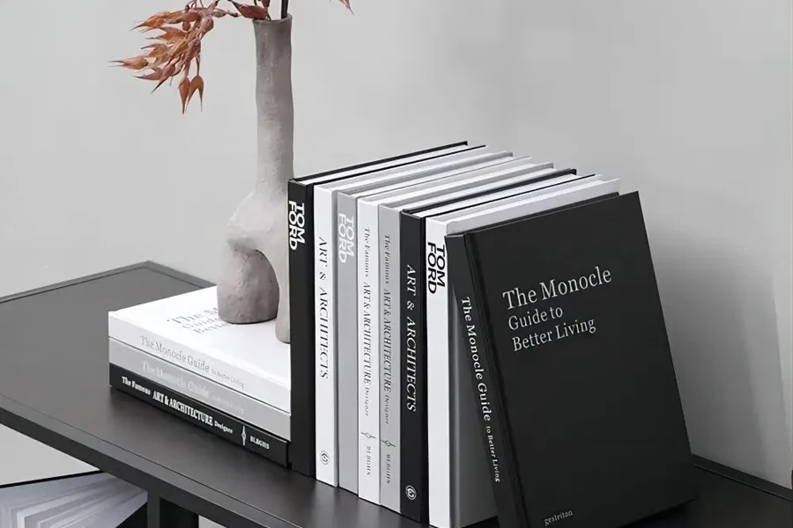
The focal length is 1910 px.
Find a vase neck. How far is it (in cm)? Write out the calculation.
Location: (275, 106)
Opposite edges: (273, 21), (275, 192)
Size in the image = √((275 − 273)² + (192 − 21)²) = 171 px
Actual size ≈ 14.9 cm
Distance from the camera = focal length × actual size / size in the image = 1910 × 14.9 / 171 = 166.4 cm
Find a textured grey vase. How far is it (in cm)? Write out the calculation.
Location: (268, 198)
Opposite edges: (252, 322), (281, 18)
Size in the image = √((281 − 252)² + (322 − 18)²) = 305 px
Actual size ≈ 26.8 cm
Distance from the camera = focal length × actual size / size in the image = 1910 × 26.8 / 305 = 167.8 cm
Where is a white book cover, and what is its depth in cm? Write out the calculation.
Location: (375, 302)
Opposite edges: (359, 495), (415, 170)
Size in the image = √((415 − 359)² + (495 − 170)²) = 330 px
Actual size ≈ 26.0 cm
Distance from the camera = focal length × actual size / size in the image = 1910 × 26.0 / 330 = 150.5 cm
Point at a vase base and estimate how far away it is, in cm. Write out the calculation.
Location: (248, 289)
Opposite edges: (247, 251), (248, 323)
Size in the image = √((248 − 247)² + (323 − 251)²) = 72 px
Actual size ≈ 6.5 cm
Distance from the camera = focal length × actual size / size in the image = 1910 × 6.5 / 72 = 172.4 cm
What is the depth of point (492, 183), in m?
1.531
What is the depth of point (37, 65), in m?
2.250
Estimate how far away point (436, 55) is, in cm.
176.9
